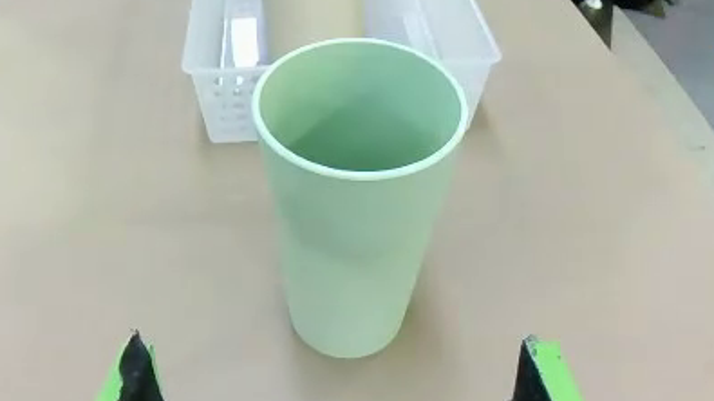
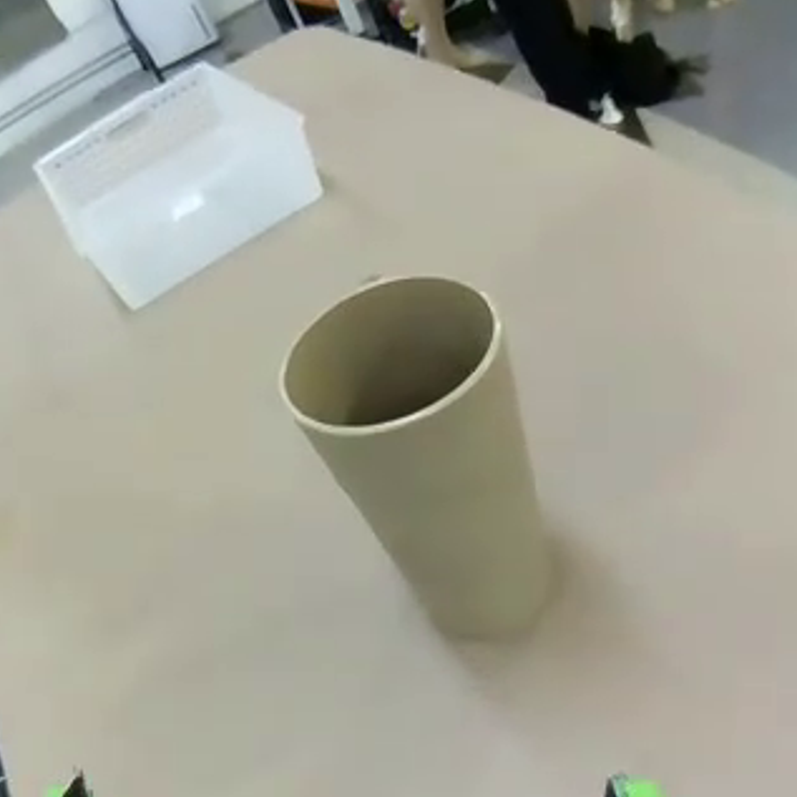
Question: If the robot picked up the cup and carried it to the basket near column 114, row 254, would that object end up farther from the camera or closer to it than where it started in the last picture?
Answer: Farther

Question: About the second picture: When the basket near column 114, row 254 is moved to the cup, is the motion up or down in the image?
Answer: Down

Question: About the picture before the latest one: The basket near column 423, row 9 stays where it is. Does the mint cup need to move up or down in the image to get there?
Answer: Up

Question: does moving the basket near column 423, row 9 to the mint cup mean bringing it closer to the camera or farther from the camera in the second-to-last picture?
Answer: Closer

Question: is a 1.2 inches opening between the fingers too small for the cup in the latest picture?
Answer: Yes

